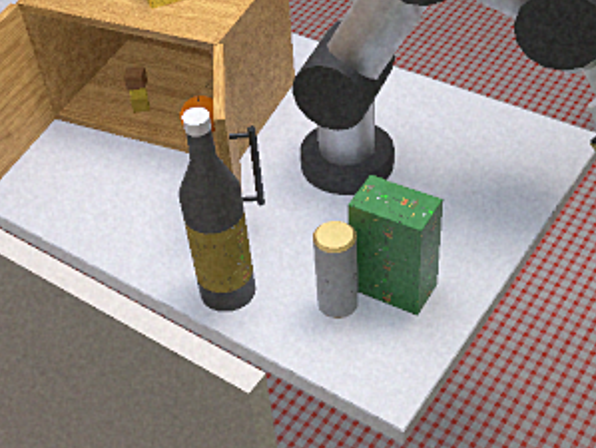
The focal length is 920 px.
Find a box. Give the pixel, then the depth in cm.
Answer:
(397, 243), 111.0 cm

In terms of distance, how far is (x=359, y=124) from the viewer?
1.294 m

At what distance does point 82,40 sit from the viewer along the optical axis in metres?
1.524

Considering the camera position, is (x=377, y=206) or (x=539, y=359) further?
(x=539, y=359)

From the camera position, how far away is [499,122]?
56.79 inches

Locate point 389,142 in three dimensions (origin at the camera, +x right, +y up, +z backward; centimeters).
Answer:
(13.6, 12.2, -137.3)

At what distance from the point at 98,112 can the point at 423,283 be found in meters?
0.654

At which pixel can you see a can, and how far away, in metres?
(335, 269), 1.118 metres

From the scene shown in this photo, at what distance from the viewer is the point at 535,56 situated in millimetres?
1113

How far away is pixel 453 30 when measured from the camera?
287.0cm

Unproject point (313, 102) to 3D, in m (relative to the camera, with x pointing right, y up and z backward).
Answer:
(0.022, 0.166, -1.256)

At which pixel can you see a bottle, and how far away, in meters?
[214,222], 1.089 meters

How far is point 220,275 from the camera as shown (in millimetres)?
1158

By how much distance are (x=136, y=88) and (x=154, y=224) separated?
312 millimetres

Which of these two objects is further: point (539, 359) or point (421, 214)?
point (539, 359)

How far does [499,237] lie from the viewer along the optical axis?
1.272m

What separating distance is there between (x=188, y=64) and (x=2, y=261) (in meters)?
0.882

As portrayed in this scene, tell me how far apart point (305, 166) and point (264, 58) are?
0.188 metres

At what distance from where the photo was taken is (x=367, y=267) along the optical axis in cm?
117.2
